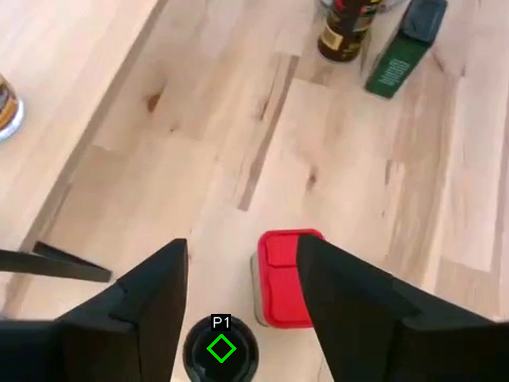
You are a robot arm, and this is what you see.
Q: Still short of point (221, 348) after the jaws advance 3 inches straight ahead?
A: No.
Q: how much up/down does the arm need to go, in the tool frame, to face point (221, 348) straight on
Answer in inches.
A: Down 3.7 inches.
